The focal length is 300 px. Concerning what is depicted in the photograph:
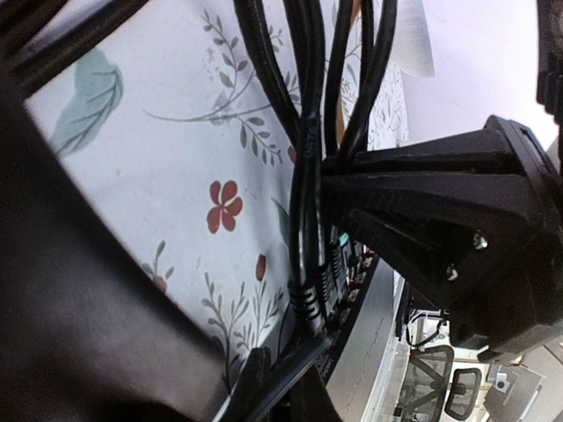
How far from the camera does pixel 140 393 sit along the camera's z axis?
5.9 cm

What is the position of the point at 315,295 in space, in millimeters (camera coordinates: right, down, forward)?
(14, 35, 113)

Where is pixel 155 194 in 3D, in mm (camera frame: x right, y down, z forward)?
(-29, -3, 67)

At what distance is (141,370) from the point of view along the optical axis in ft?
0.20

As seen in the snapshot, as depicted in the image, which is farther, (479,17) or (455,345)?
(479,17)

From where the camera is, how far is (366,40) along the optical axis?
10.7 cm

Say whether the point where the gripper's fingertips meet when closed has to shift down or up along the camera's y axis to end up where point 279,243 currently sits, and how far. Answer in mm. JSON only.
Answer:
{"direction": "up", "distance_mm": 38}

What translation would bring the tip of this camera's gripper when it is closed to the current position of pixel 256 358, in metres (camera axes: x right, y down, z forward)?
(-0.007, -0.007, -0.012)

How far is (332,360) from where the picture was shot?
0.383ft

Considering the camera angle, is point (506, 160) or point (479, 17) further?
point (479, 17)

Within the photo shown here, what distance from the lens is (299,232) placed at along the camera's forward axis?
0.10 m

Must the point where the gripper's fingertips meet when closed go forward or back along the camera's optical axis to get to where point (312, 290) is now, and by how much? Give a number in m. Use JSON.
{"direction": "forward", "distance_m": 0.018}

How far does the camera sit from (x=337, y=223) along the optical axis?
0.12 m

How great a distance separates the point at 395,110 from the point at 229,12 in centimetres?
36.7

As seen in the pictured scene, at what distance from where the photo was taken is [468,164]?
0.10 meters

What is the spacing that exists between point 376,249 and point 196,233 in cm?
7.3

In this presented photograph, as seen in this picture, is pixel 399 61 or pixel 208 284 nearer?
pixel 208 284

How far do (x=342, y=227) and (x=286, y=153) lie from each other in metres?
0.04

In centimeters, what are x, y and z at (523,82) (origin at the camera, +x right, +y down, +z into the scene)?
(49.4, -25.2, 42.9)

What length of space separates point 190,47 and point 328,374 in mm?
128

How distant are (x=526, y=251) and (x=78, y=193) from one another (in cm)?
12.4

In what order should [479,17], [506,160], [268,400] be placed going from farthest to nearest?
[479,17] > [506,160] > [268,400]

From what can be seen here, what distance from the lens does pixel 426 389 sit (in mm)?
1332

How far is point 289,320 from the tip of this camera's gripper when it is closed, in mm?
31

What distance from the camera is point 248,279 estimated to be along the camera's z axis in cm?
9.9

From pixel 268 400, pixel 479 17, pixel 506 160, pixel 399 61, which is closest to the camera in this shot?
pixel 268 400

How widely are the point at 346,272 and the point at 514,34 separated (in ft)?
2.05
